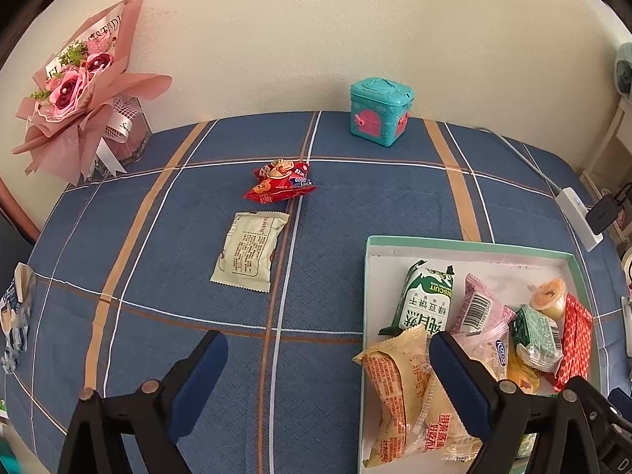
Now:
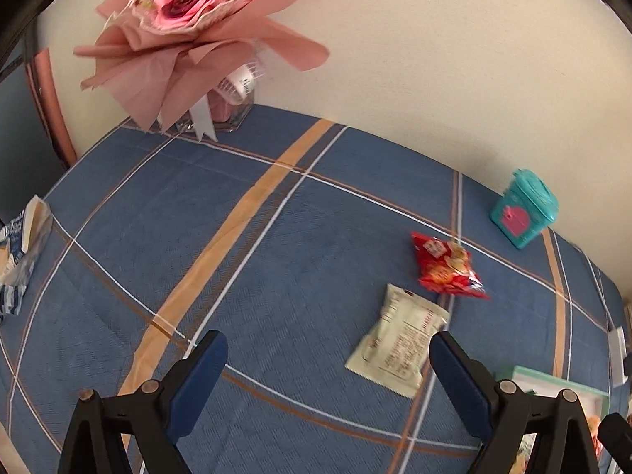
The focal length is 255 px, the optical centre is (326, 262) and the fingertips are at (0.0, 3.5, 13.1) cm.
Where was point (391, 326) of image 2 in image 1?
[233, 238]
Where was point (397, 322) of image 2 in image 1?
[238, 234]
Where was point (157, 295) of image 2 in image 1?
[101, 281]
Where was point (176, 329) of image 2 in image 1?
[112, 296]
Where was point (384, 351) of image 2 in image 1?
[230, 257]
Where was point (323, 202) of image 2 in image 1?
[193, 180]
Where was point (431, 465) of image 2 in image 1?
[307, 355]
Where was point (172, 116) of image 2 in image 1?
[87, 168]
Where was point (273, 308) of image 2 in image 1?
[163, 259]
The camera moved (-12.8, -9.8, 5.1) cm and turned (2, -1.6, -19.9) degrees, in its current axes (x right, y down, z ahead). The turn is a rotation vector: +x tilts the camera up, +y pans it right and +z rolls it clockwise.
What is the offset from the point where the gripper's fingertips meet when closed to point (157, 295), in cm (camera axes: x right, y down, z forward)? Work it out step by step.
In image 1: (101, 281)
Lens distortion: too large to triangulate
Depth by eye ≈ 19.6 cm
Right of the camera ≈ -15.5 cm
Down from the camera ≈ 3.0 cm
From the fingertips = (right, down, depth) - fingertips = (-15.5, 3.0, 19.6) - (0.0, 3.5, 13.1) = (-15.5, -0.5, 6.5) cm
Between the fingers? no
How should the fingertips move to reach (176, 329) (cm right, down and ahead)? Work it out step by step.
In image 1: (112, 296)
Lens distortion: too large to triangulate
Depth by eye ≈ 18.4 cm
Right of the camera ≈ -12.8 cm
Down from the camera ≈ 5.7 cm
From the fingertips = (right, down, depth) - fingertips = (-12.8, 5.7, 18.4) - (0.0, 3.5, 13.1) = (-12.8, 2.2, 5.3) cm
Between the fingers? no
